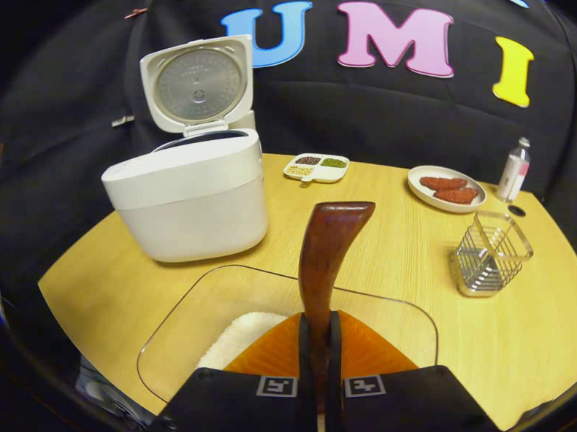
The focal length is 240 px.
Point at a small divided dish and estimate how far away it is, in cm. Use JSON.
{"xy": [310, 171], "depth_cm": 57.7}
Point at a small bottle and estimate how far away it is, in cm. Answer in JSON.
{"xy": [518, 160], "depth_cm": 40.1}
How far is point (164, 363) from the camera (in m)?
0.166
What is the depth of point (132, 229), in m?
0.244
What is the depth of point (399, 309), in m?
0.252
